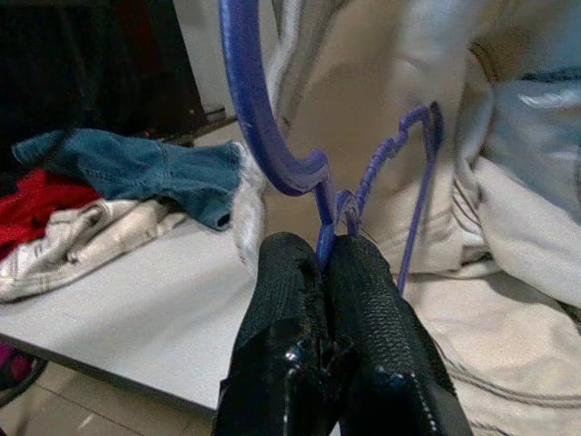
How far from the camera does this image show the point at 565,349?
20.8 centimetres

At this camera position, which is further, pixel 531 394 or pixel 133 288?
pixel 133 288

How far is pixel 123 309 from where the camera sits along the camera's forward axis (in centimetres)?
37.3

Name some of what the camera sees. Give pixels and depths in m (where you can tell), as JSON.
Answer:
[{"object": "hook", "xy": [259, 136], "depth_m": 0.057}, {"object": "hanger", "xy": [428, 170]}]

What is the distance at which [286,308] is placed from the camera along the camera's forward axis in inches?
2.49

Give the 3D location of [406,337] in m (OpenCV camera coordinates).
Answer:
(0.019, 0.020, 0.059)

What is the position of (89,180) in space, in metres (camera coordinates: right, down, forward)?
(-0.298, -0.050, 0.533)

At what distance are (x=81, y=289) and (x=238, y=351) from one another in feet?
1.49

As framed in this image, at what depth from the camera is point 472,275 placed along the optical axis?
258 millimetres

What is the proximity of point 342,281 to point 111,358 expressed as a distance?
298 mm

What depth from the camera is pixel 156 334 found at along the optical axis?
1.048 feet

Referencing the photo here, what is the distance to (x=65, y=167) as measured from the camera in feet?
1.71

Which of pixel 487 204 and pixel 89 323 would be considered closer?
pixel 487 204

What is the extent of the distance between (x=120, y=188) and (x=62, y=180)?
0.08m

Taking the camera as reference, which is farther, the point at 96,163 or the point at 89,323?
the point at 96,163

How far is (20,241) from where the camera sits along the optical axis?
47.4 cm

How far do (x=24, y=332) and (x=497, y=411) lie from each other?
0.43 meters

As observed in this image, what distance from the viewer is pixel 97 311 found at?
380 mm
